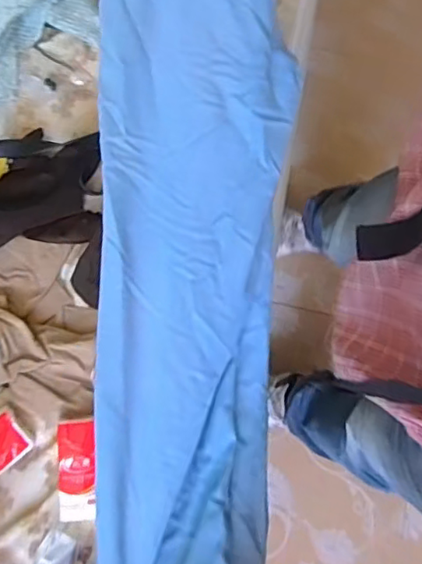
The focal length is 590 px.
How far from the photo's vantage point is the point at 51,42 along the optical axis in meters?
0.756

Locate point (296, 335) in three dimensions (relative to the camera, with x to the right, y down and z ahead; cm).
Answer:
(16.4, 9.7, 123.1)

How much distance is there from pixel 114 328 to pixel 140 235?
8.4 centimetres

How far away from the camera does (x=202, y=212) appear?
0.512 m

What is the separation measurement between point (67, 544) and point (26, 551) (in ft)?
0.177

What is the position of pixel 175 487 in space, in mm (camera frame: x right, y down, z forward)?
(-32, 168, 531)

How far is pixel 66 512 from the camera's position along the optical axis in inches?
26.14

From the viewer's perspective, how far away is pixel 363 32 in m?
1.396

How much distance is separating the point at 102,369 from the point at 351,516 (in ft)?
2.745

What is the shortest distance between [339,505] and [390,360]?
2.420 feet

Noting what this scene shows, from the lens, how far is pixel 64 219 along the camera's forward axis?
0.716m

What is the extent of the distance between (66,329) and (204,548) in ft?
0.963

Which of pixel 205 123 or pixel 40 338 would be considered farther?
pixel 40 338

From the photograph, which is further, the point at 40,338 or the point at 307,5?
the point at 307,5

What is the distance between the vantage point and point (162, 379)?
1.703 ft

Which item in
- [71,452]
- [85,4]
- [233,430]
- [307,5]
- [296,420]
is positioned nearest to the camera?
[233,430]

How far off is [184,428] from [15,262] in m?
0.327

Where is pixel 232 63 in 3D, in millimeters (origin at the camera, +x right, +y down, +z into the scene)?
(18, -184, 481)

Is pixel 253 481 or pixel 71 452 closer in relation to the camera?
pixel 253 481

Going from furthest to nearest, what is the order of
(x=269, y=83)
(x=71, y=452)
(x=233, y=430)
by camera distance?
(x=71, y=452)
(x=233, y=430)
(x=269, y=83)

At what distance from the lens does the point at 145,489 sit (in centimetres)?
52.6

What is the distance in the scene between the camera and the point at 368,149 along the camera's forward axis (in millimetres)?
1346

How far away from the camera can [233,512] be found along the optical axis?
1.757ft
